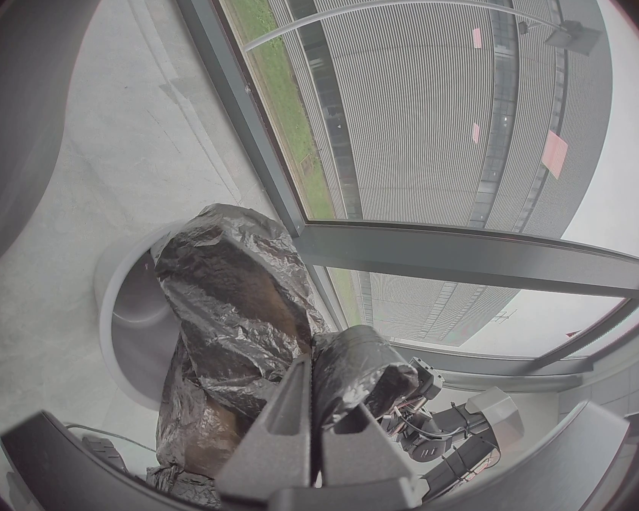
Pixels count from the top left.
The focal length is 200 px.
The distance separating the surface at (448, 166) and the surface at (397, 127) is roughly 6.8 inches.
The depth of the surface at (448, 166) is 17.4 inches.
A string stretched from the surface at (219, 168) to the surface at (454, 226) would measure 28.4 inches.
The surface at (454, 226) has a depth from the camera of 22.6 inches.
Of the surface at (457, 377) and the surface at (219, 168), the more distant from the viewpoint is the surface at (457, 377).
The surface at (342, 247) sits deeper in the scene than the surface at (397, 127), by 9.7 inches.
